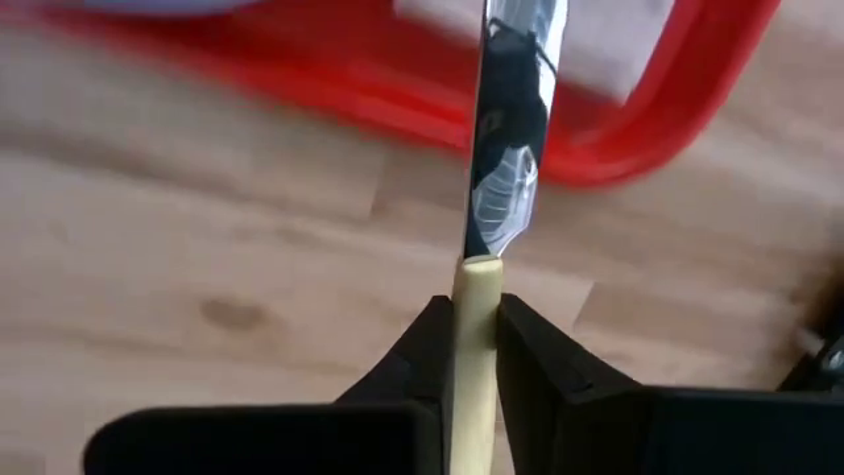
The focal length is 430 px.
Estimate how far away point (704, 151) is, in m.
0.242
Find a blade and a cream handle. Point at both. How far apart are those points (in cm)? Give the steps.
Blade: at (522, 21), depth ≈ 7.1 cm
Cream handle: at (479, 276), depth ≈ 8.8 cm
Difference across the image ≈ 4.4 cm
Depth difference = 8.8 − 7.1 = 1.7 cm
Distance = √(difference across the image² + depth difference²) = √(4.4² + 1.7²) = 4.7 cm
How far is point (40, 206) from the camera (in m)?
0.197
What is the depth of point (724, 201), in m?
0.259
